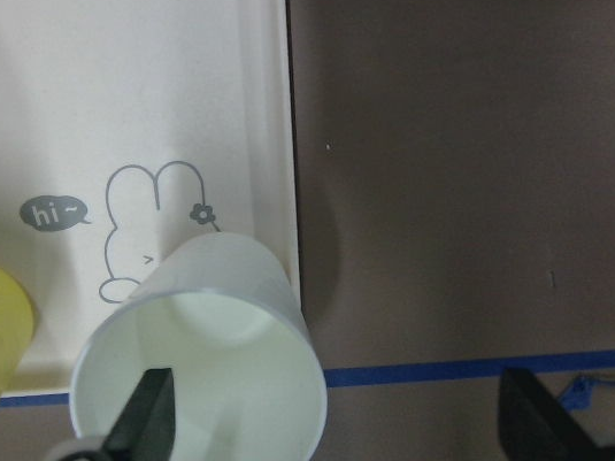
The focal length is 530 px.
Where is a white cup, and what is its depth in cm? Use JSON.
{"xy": [214, 316], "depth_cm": 24.0}
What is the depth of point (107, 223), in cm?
22.8
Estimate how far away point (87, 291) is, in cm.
23.5
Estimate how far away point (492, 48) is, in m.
0.221
